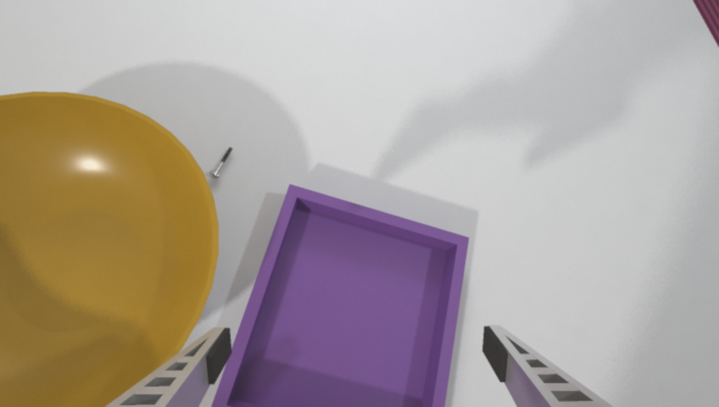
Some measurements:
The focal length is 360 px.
viewer distance to the tray @ (x=348, y=311) (cm) = 24.2
viewer distance to point (x=693, y=214) (cm) = 32.1
distance camera to the bolt @ (x=220, y=164) (cm) = 25.8
camera depth of the bowl @ (x=96, y=248) (cm) = 22.7
depth to point (x=413, y=342) (cm) = 24.2
